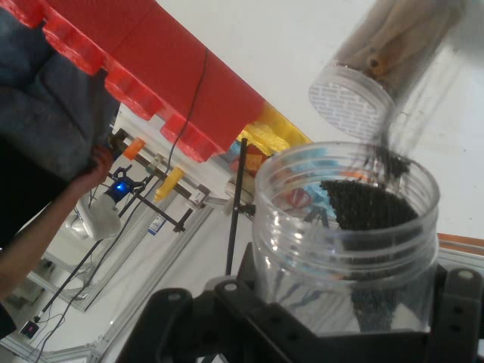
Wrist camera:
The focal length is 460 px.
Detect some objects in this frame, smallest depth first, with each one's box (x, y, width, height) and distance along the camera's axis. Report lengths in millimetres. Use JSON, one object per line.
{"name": "yellow plastic block", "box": [237, 102, 75, 54], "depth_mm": 1008}
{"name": "yellow plastic block", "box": [154, 167, 31, 34], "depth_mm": 2087}

